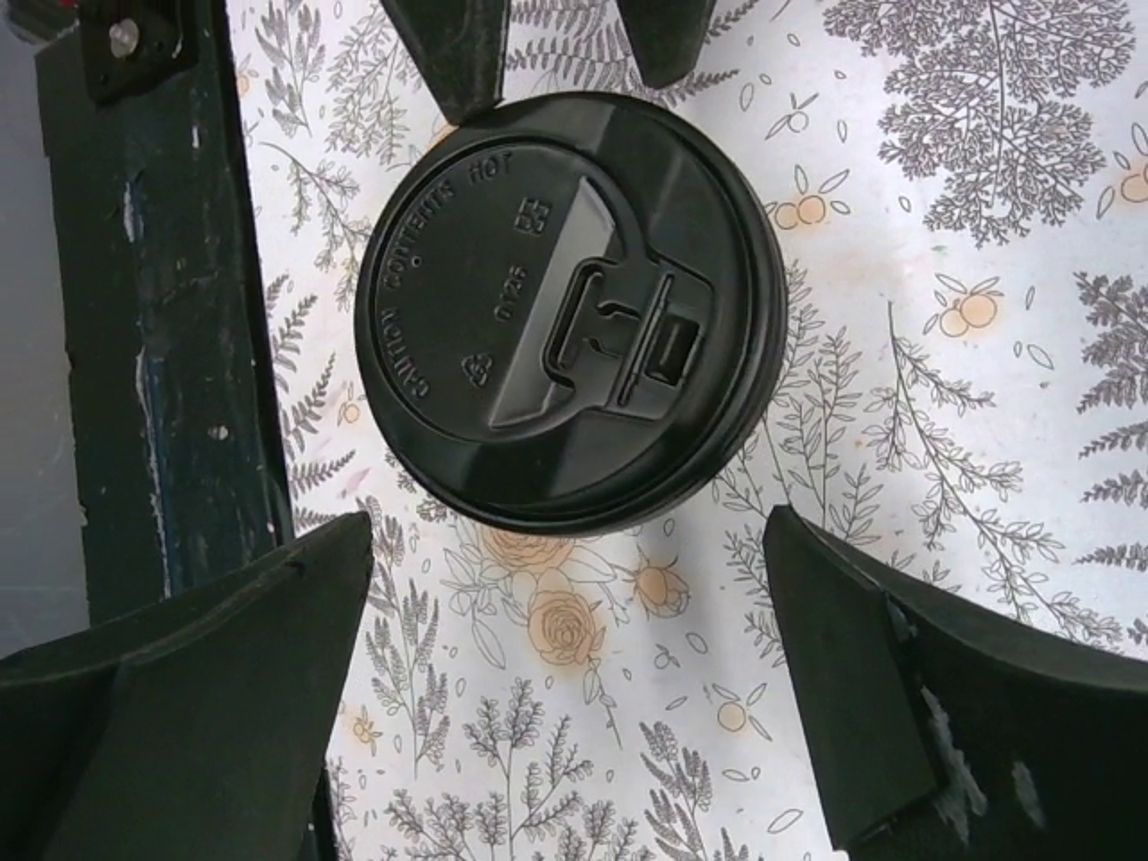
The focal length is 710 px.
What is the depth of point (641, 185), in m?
0.13
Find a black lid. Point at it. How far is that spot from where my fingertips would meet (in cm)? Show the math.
Where the fingertips would meet: pixel (568, 529), depth ≈ 14.9 cm
Black lid: pixel (571, 309), depth ≈ 13.1 cm
Ahead = object depth − fingertip depth = 13.1 − 14.9 = -1.8 cm
Right of the fingertips ≈ 0.1 cm
Down from the fingertips ≈ -4.3 cm
Straight-line distance = √(ahead² + right² + down²) = √((-1.8)² + 0.1² + (-4.3)²) = 4.7 cm
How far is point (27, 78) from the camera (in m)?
0.39
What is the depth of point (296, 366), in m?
0.31
